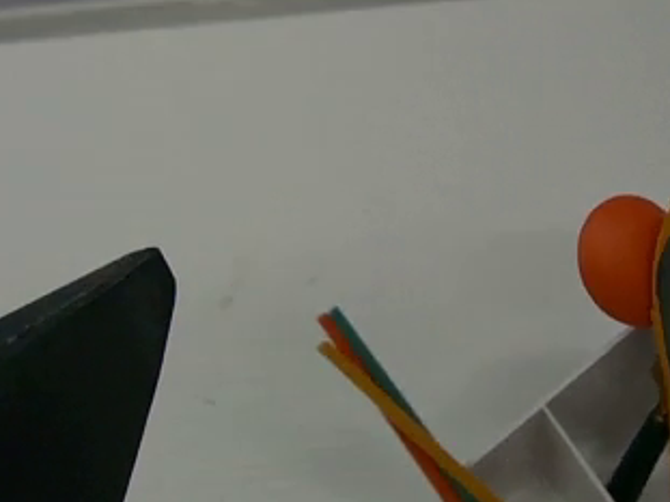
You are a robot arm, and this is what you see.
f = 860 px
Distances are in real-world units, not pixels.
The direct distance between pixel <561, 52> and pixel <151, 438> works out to 0.298 m.
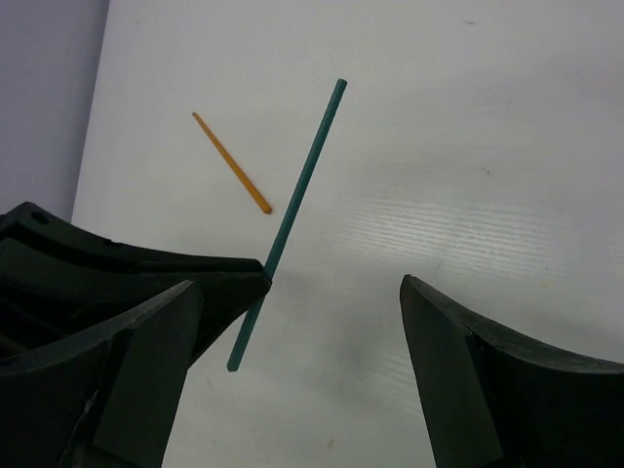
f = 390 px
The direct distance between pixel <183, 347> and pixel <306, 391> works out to 0.205 m.
